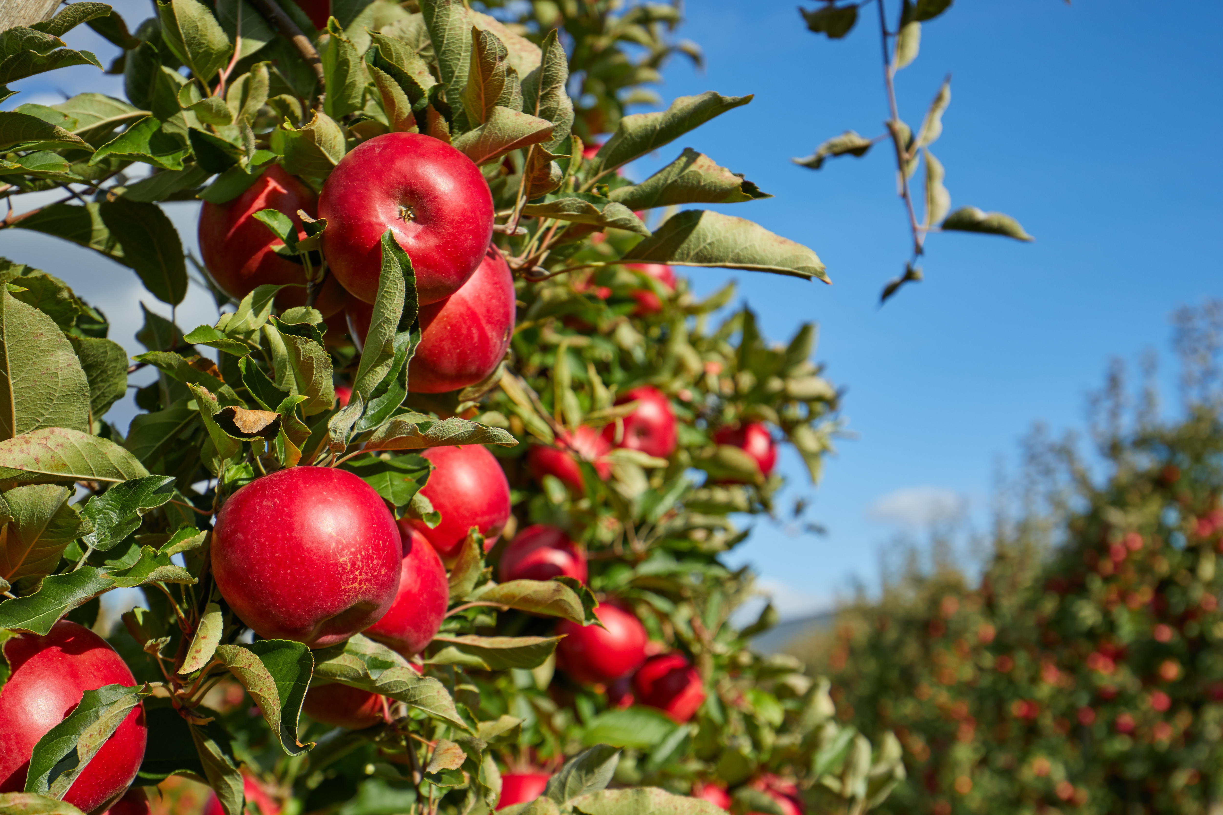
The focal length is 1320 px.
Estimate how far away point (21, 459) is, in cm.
46.6
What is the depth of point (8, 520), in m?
0.463
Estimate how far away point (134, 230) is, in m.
0.607
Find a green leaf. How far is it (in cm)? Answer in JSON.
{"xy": [726, 247], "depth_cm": 60.6}
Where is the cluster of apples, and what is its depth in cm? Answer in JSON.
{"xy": [353, 250], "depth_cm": 52.4}
